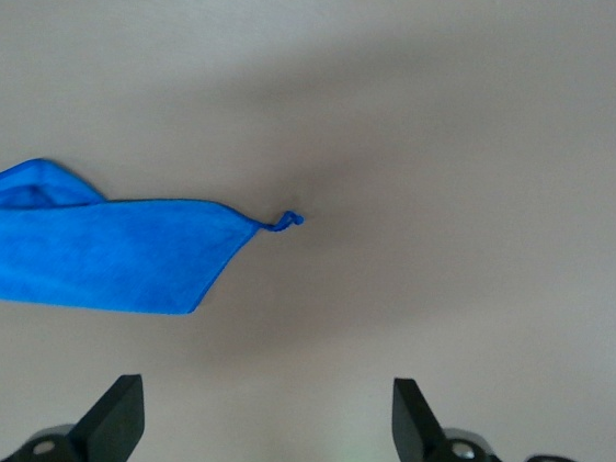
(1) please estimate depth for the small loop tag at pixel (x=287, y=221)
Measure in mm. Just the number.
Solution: 363
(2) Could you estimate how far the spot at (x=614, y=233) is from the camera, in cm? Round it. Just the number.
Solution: 40
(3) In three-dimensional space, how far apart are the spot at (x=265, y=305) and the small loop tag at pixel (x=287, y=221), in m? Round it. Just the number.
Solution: 0.09
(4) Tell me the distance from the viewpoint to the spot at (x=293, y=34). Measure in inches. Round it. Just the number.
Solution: 12
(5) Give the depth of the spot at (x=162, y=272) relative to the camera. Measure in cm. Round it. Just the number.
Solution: 37
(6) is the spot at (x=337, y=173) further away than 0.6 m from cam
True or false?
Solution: false
